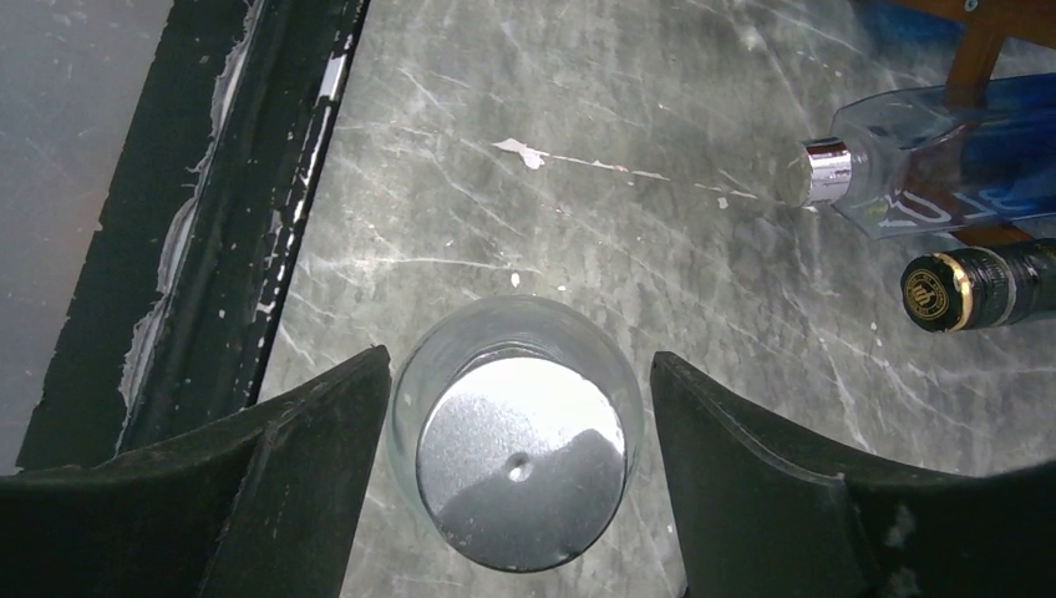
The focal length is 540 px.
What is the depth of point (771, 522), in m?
0.07
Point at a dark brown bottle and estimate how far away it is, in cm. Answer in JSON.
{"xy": [973, 287], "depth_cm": 17.9}
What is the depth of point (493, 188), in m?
0.34
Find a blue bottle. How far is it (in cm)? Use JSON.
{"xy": [925, 167], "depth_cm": 25.6}
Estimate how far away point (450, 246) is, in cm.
33.5
